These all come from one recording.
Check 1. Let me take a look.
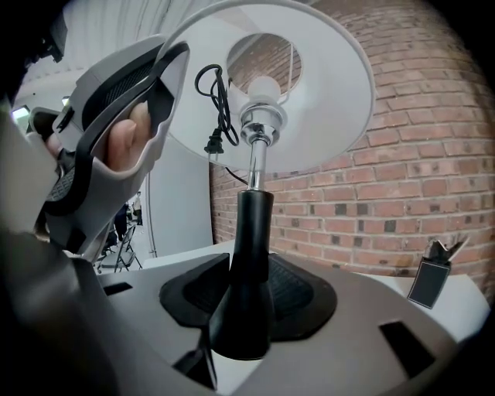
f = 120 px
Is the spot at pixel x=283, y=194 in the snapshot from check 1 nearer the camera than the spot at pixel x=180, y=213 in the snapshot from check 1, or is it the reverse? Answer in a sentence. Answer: Checking the spot at pixel x=283, y=194 in the snapshot from check 1 against the spot at pixel x=180, y=213 in the snapshot from check 1, the one with less depth is the spot at pixel x=283, y=194 in the snapshot from check 1.
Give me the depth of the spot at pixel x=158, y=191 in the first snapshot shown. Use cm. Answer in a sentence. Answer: The depth of the spot at pixel x=158, y=191 in the first snapshot shown is 74 centimeters.
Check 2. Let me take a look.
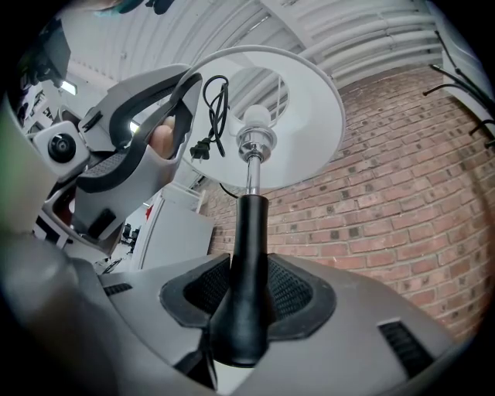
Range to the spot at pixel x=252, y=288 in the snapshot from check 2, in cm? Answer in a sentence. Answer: Seen from the camera, the spot at pixel x=252, y=288 in the snapshot from check 2 lies at a depth of 9 centimeters.
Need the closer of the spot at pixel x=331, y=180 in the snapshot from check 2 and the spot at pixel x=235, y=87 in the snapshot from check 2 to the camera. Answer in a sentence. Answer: Checking the spot at pixel x=331, y=180 in the snapshot from check 2 against the spot at pixel x=235, y=87 in the snapshot from check 2, the one with less depth is the spot at pixel x=331, y=180 in the snapshot from check 2.
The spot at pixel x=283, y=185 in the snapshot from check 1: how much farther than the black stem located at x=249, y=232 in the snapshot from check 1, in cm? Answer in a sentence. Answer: The extra depth of the spot at pixel x=283, y=185 in the snapshot from check 1 over the black stem located at x=249, y=232 in the snapshot from check 1 is 46 centimeters.
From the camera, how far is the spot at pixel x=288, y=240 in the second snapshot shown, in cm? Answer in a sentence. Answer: The depth at the spot at pixel x=288, y=240 in the second snapshot shown is 57 centimeters.
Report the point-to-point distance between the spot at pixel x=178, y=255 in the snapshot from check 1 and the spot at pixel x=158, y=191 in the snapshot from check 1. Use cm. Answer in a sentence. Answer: The straight-line distance between the spot at pixel x=178, y=255 in the snapshot from check 1 and the spot at pixel x=158, y=191 in the snapshot from check 1 is 49 centimeters.
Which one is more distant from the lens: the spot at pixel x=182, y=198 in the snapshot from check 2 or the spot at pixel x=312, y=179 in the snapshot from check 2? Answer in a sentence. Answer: Of the spot at pixel x=182, y=198 in the snapshot from check 2 and the spot at pixel x=312, y=179 in the snapshot from check 2, the one with the larger depth is the spot at pixel x=182, y=198 in the snapshot from check 2.
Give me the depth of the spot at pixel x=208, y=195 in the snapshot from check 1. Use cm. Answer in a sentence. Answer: The spot at pixel x=208, y=195 in the snapshot from check 1 lies at roughly 103 centimeters from the camera.
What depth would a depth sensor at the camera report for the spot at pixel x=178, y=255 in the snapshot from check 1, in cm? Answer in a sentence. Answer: The camera is separated from the spot at pixel x=178, y=255 in the snapshot from check 1 by 56 centimeters.
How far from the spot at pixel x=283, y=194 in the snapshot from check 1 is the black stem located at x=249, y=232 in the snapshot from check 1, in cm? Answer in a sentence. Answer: The Euclidean distance from the black stem located at x=249, y=232 in the snapshot from check 1 to the spot at pixel x=283, y=194 in the snapshot from check 1 measures 48 centimeters.
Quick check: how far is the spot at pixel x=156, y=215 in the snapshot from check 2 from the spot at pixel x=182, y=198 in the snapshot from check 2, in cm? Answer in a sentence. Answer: The vector from the spot at pixel x=156, y=215 in the snapshot from check 2 to the spot at pixel x=182, y=198 in the snapshot from check 2 has a length of 91 centimeters.
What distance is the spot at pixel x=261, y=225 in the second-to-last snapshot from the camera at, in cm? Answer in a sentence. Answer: The spot at pixel x=261, y=225 in the second-to-last snapshot is at a depth of 10 centimeters.
